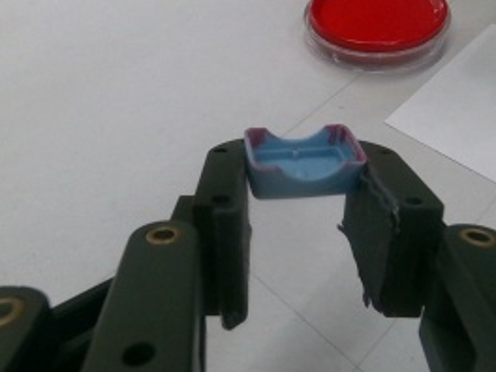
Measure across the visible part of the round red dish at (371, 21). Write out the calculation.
Real size ≈ 7.4 cm
Edge pixels: (307, 20), (446, 20)
Size in pixels = 446 − 307 = 139 px
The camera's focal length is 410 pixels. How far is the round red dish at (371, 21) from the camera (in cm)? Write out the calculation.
Depth = focal length × real size ÷ size in pixels = 410 × 7.4 ÷ 139 = 21.8 cm
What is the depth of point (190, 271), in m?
0.066
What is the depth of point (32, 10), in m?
0.287
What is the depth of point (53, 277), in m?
0.163
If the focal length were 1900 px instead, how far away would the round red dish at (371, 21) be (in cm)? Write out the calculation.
Depth = focal length × real size ÷ size in pixels = 1900 × 7.4 ÷ 139 = 101.2 cm
